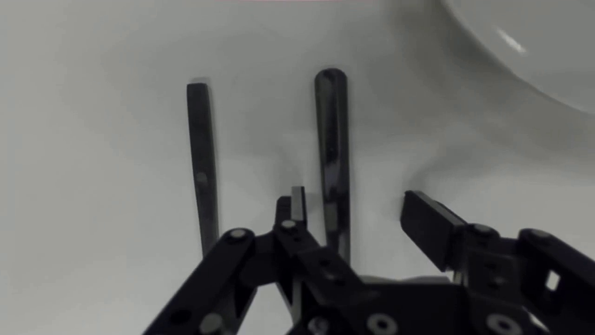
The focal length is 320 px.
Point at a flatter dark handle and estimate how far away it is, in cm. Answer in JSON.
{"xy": [331, 78], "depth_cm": 15.3}
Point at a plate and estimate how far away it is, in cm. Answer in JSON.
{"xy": [536, 33], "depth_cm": 13.4}
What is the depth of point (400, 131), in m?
0.158
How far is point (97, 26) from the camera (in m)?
0.161
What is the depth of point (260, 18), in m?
0.154
